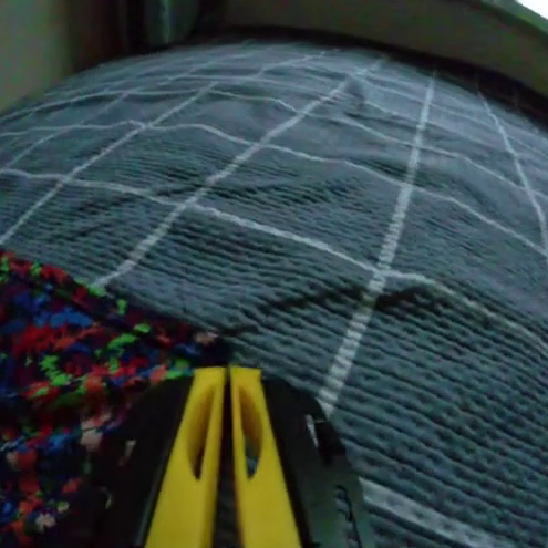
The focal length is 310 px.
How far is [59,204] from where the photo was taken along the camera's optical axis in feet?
1.28

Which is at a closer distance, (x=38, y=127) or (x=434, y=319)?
(x=434, y=319)

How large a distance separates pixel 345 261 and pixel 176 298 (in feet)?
0.56

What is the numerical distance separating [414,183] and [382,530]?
449mm

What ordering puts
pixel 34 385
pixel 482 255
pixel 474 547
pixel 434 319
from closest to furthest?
pixel 474 547
pixel 34 385
pixel 434 319
pixel 482 255

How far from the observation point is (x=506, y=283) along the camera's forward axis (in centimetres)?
31.9

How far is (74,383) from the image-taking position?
0.20m

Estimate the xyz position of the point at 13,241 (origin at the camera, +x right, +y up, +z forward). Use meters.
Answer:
(-0.340, 0.070, 0.335)

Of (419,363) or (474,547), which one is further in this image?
(419,363)

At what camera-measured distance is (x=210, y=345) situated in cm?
24.1

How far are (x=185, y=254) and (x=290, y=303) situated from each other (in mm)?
122

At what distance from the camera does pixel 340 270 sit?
312mm

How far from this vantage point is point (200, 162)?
460mm

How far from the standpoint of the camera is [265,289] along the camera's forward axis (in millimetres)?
289

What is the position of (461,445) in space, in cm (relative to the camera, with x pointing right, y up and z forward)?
(15.1, -11.9, 19.3)

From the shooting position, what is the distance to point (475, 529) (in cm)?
14.8

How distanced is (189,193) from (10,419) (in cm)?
32.7

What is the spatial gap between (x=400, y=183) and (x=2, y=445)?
559 millimetres

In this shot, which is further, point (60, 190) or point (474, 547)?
point (60, 190)

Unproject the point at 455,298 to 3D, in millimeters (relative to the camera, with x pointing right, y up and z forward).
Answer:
(186, -14, 296)

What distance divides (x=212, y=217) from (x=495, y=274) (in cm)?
33.6

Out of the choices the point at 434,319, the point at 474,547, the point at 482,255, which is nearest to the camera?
the point at 474,547

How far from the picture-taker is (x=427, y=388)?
0.23m
